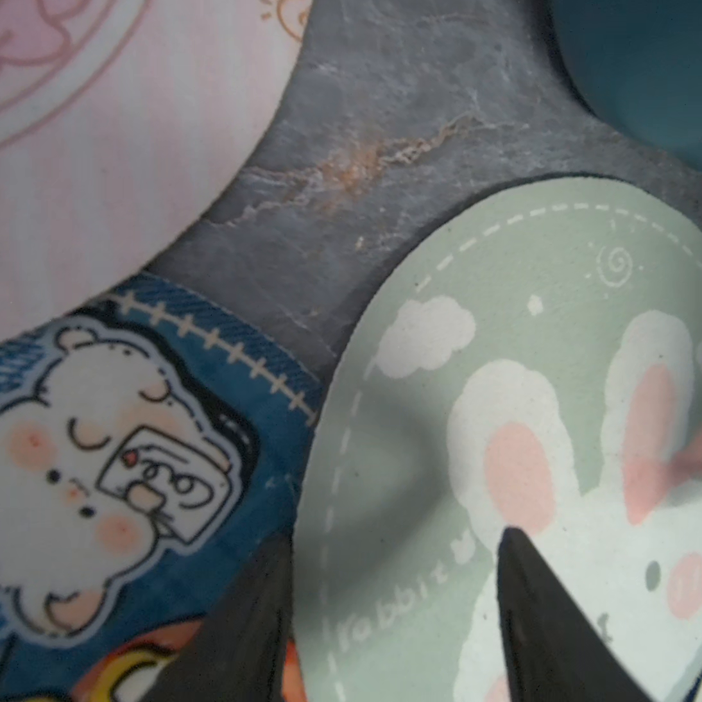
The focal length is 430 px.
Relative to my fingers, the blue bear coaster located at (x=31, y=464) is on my left.
